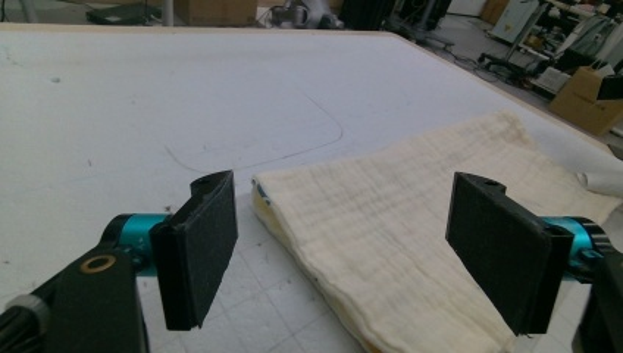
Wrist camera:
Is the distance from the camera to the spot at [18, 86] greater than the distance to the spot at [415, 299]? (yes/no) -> Yes
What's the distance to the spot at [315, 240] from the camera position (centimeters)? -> 16.6 cm
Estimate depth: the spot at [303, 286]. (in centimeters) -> 15.7 cm
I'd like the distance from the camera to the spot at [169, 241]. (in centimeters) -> 6.6 cm
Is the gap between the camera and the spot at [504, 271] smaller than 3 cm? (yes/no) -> No
